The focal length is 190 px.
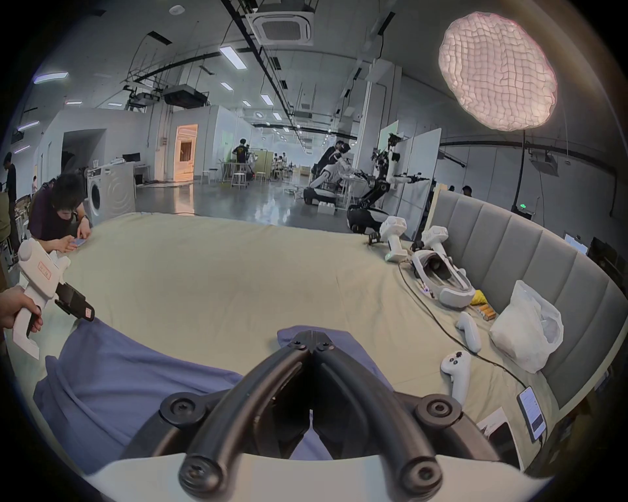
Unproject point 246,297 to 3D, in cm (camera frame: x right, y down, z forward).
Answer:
(-15.9, 10.8, 41.0)

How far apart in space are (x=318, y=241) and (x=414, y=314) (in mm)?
502

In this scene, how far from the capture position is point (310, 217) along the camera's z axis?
3068 millimetres

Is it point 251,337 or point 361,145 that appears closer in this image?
point 251,337

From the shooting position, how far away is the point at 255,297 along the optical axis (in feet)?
1.363

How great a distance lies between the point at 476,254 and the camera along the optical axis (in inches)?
22.97

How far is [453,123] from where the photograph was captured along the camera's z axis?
4.596 m

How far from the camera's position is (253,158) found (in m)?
5.683

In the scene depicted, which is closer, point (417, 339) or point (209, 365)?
point (209, 365)

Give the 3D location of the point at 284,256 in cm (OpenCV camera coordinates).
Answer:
(-10.3, 1.6, 63.3)

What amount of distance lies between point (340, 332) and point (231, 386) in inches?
8.66

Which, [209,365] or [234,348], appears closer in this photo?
[209,365]

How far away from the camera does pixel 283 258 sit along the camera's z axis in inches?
24.31

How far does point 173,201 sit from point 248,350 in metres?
4.309

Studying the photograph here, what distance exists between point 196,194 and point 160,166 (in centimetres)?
339.1

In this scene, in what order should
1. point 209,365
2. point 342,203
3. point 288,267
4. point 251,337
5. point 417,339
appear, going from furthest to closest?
1. point 342,203
2. point 288,267
3. point 417,339
4. point 251,337
5. point 209,365

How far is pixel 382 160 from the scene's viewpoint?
2.265 meters

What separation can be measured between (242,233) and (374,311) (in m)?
0.603

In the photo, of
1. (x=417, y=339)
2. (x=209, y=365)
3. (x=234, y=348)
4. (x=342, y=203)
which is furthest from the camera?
(x=342, y=203)

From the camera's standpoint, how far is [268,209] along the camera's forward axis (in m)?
3.209

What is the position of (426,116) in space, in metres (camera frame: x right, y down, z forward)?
(4.099, -4.922, 4.764)

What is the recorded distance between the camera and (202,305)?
352 millimetres

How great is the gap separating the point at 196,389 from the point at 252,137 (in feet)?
24.302
